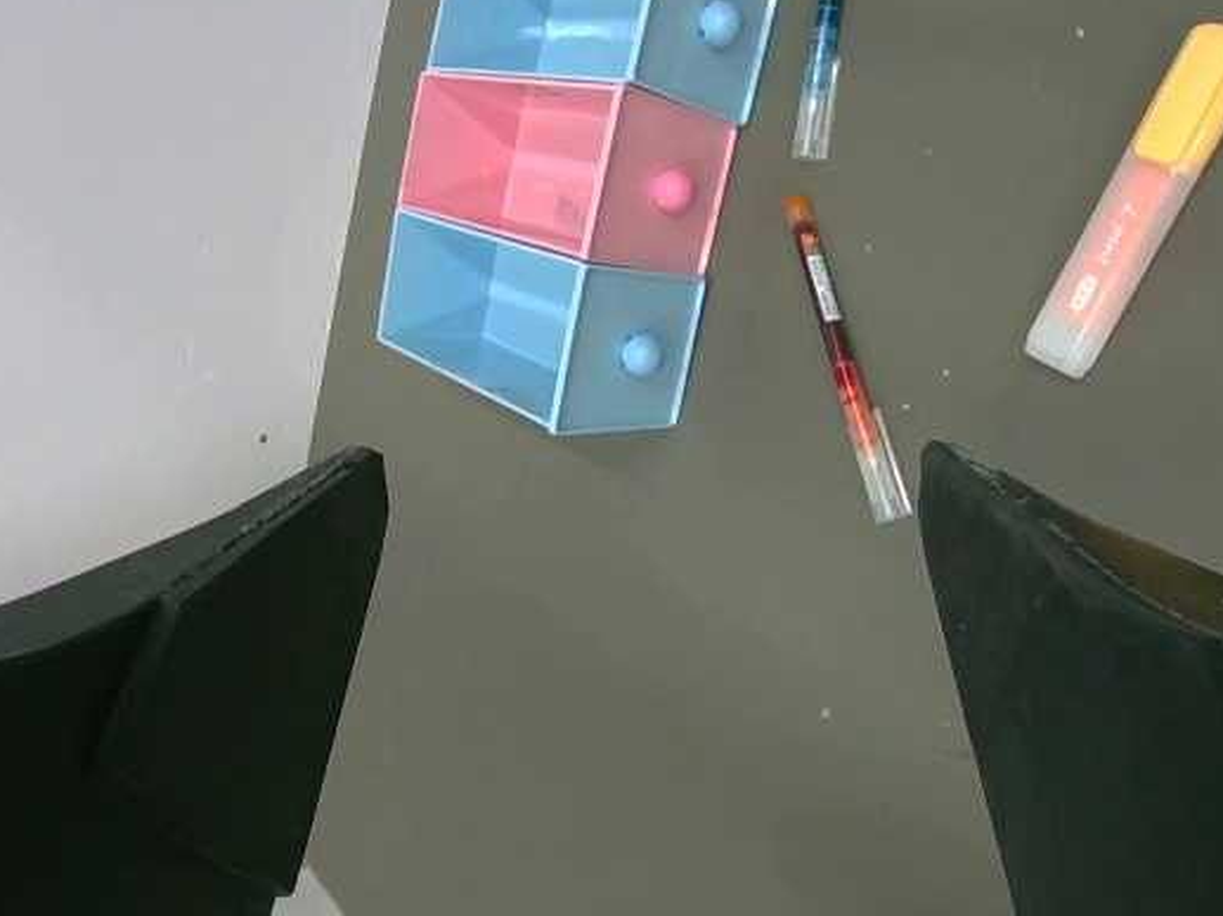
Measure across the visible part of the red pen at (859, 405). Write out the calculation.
True size ≈ 14.2 cm
Endpoints: (795, 196), (895, 520)
Size in pixels = √((895 − 795)² + (520 − 196)²) = 339 px
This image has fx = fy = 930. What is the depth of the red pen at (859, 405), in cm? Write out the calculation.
Distance from the camera = focal length × true size ÷ size in pixels = 930 × 14.2 ÷ 339 = 39.0 cm
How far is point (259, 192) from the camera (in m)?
0.642
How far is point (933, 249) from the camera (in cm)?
35.8
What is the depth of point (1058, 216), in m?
0.326
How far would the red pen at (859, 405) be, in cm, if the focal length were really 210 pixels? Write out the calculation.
Distance from the camera = focal length × true size ÷ size in pixels = 210 × 14.2 ÷ 339 = 8.8 cm
